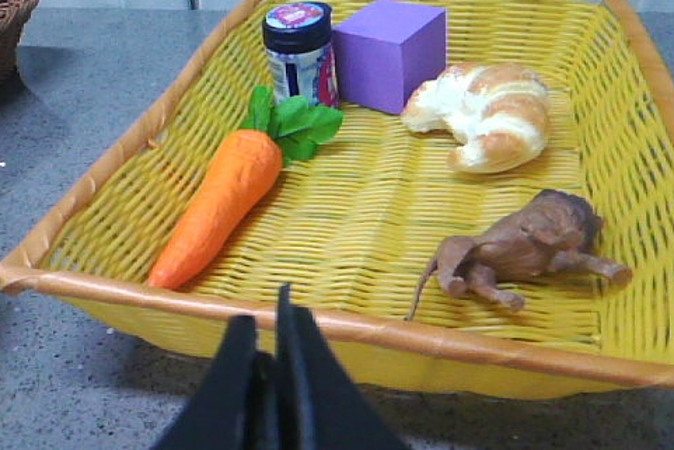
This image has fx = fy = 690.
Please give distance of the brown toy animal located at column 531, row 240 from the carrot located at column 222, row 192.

About 0.164 m

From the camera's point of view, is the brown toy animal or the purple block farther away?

The purple block

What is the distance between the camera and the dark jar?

About 0.469 m

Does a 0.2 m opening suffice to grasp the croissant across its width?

Yep

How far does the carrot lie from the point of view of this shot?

About 0.391 m

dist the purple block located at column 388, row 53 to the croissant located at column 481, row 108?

About 0.080 m

